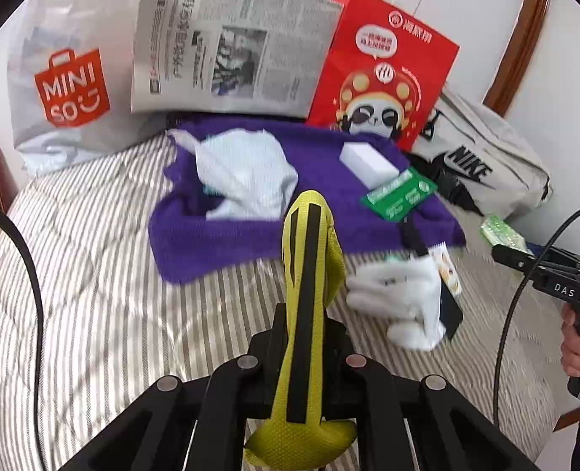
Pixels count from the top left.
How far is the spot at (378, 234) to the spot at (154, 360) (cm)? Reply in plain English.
approx 23.0 cm
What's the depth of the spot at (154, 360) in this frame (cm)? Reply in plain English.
About 14.6 cm.
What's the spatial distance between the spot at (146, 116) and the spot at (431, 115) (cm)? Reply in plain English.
My estimate is 48.9 cm.
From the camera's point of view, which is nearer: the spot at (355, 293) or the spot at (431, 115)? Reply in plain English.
It's the spot at (355, 293).
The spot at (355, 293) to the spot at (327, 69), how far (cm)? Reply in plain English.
They're about 31.8 cm apart.
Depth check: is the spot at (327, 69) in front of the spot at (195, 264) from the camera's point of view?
nope
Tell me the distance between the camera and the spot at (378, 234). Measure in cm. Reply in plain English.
It's roughly 25.2 cm from the lens.
